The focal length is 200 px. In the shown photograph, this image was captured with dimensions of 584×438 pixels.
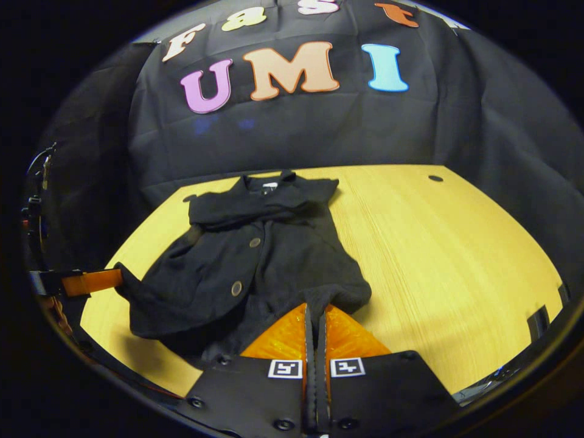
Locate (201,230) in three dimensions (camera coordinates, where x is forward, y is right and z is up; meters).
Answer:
(0.374, -0.184, -0.021)

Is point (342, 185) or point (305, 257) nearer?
point (305, 257)

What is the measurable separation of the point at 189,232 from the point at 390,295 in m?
0.380

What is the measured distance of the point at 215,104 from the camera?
69.1 centimetres

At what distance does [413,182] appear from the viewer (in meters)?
0.493

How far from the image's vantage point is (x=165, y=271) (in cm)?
27.9

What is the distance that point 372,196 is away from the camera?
43.9 centimetres

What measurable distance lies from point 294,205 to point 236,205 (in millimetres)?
121

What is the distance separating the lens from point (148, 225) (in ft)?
1.507

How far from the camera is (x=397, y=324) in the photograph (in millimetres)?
172

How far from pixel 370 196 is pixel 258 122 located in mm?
574

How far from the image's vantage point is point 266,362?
0.064 m

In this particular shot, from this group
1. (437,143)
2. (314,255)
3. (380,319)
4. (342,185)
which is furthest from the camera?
(437,143)

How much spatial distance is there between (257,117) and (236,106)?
11.6 cm

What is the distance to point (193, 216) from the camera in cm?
38.7

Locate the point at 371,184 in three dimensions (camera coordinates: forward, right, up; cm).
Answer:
(49.8, 20.8, 10.8)

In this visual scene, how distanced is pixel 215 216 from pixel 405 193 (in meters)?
0.436

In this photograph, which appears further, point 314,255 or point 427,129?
point 427,129

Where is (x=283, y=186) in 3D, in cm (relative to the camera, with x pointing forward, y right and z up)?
(47.1, -2.1, 8.9)

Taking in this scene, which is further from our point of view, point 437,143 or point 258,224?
point 437,143

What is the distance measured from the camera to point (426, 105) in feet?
1.781

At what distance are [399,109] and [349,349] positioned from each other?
849 millimetres

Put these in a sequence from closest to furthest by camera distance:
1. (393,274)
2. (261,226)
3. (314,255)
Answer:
(393,274) → (314,255) → (261,226)
